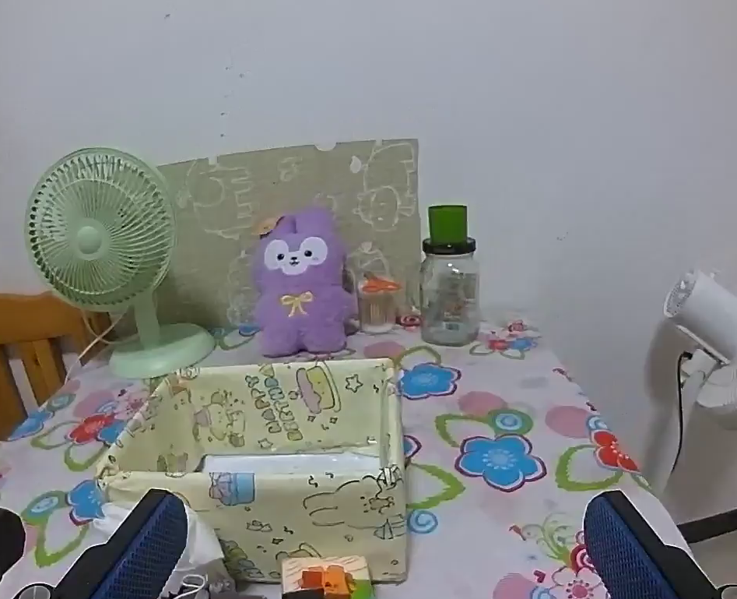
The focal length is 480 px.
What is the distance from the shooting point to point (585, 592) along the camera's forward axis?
9.64 inches

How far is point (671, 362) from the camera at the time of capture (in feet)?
2.643

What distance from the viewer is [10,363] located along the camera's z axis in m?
0.799

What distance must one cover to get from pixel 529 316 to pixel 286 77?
555 mm

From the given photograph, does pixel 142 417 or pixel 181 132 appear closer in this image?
pixel 142 417

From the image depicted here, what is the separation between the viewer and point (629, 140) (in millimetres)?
694

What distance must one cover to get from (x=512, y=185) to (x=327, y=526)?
2.019 ft

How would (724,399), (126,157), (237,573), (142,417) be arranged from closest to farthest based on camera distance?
1. (237,573)
2. (142,417)
3. (126,157)
4. (724,399)

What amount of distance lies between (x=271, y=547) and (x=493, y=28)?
742 millimetres

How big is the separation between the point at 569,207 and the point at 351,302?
0.389m

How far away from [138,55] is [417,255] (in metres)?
0.579

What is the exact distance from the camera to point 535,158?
0.710 m

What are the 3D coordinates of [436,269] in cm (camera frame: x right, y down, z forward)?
(8.8, -4.0, 62.6)

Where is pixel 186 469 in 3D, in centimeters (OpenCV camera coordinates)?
(-15.6, 14.0, 36.9)

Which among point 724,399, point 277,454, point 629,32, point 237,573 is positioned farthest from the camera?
point 629,32

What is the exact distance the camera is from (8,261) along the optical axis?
74.5 centimetres

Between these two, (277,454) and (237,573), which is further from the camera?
(277,454)

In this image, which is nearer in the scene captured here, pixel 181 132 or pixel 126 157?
pixel 126 157

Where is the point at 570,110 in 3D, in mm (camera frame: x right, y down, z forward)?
(320, -313, 685)

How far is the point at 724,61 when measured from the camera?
63.5 cm

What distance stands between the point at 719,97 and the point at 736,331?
444mm

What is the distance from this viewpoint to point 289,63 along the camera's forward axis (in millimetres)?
669

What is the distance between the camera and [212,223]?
0.742 meters
